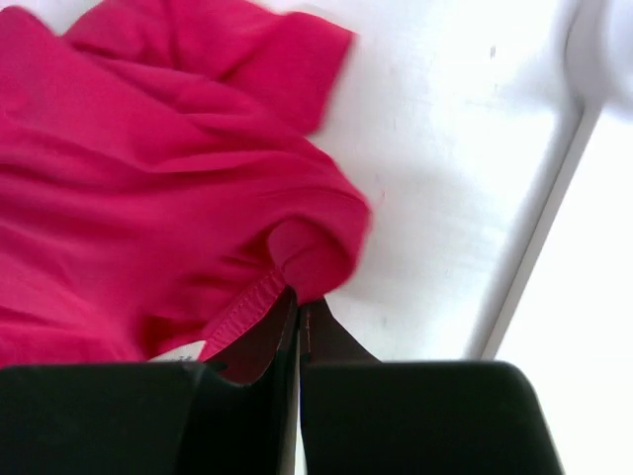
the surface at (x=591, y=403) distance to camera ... 16.9 cm
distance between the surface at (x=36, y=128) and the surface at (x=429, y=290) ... 19.3 cm
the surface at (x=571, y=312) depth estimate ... 16.1 cm
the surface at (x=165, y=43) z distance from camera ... 17.2 cm
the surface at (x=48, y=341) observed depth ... 19.8 cm
